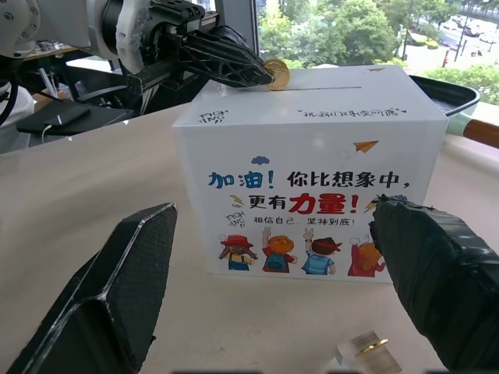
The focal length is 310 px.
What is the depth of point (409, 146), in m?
0.181
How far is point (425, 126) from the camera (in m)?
0.173
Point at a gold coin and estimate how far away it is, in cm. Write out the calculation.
Position in the image: (276, 66)
Edge pixels: (275, 59), (279, 89)
Size in pixels = sqrt((279 - 275)^2 + (89 - 59)^2) = 30 px
Real size: about 2.2 cm
Depth = focal length * real size / size in pixels = 310 * 2.2 / 30 = 22.7 cm
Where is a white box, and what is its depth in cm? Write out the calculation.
Position in the image: (295, 160)
Edge pixels: (185, 173), (431, 173)
Size in pixels = 431 - 185 = 246 px
Real size: about 16.1 cm
Depth = focal length * real size / size in pixels = 310 * 16.1 / 246 = 20.3 cm
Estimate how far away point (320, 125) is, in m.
0.184
